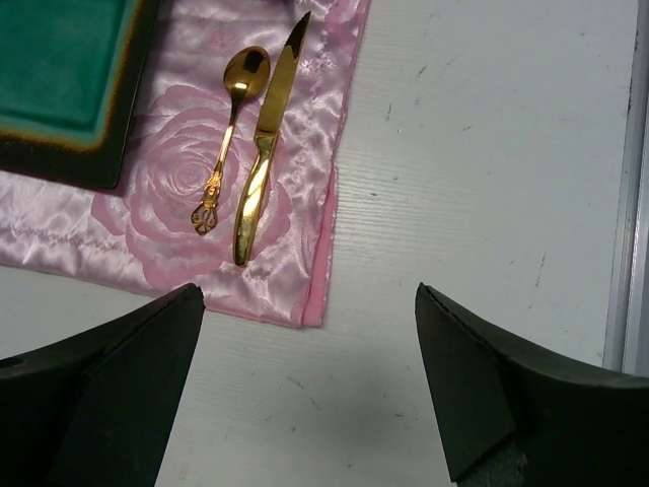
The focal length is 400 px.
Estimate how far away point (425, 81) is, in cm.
32.2
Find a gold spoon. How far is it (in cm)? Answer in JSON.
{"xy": [246, 73], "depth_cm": 32.3}
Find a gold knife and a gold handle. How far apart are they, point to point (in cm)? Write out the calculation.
Gold knife: at (271, 114), depth ≈ 32.1 cm
Gold handle: at (248, 212), depth ≈ 31.6 cm
Offset across the image ≈ 8.2 cm
Depth offset = 32.1 - 31.6 = 0.5 cm
Distance = sqrt(offset across the image^2 + depth offset^2) = sqrt(8.2^2 + 0.5^2) = 8.2 cm
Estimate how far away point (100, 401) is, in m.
0.082
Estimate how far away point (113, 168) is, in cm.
30.9
